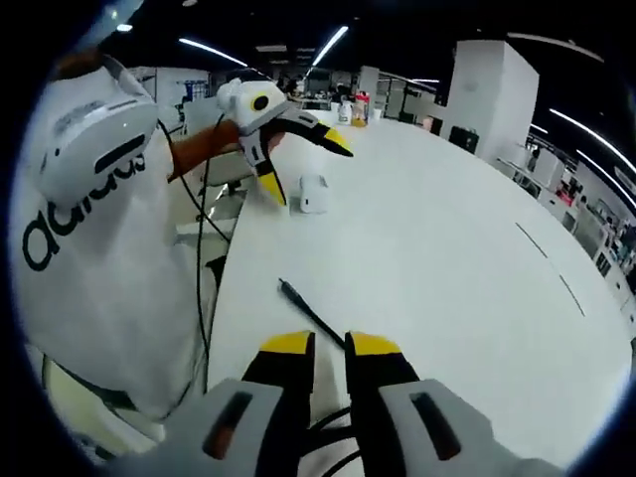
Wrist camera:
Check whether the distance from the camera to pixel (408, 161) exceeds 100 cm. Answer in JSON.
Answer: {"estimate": false}
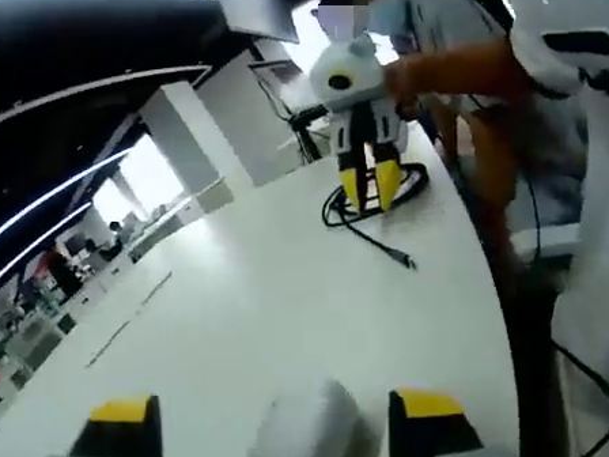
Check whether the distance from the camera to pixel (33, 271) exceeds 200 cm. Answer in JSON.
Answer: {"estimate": true}
